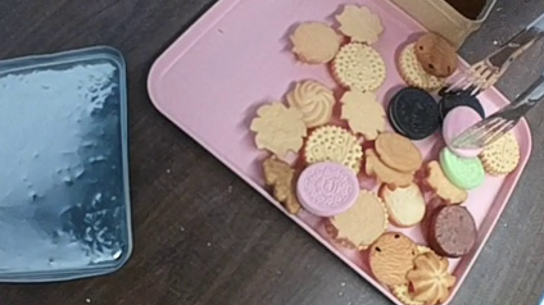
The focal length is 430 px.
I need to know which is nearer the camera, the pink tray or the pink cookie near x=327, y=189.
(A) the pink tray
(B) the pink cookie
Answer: B
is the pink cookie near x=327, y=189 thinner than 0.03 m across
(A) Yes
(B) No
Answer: B
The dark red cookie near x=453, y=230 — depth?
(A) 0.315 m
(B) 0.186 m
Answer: A
